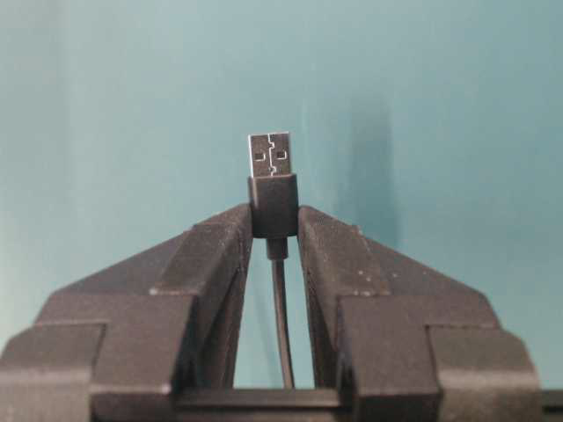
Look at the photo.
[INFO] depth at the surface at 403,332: 77 mm.
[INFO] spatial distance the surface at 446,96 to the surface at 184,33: 95 mm.
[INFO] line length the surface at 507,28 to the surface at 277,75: 80 mm.
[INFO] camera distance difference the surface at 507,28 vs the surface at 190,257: 93 mm.
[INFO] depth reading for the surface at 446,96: 197 mm.
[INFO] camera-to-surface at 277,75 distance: 202 mm.
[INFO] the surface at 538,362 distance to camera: 192 mm.
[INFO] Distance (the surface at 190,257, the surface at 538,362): 143 mm.
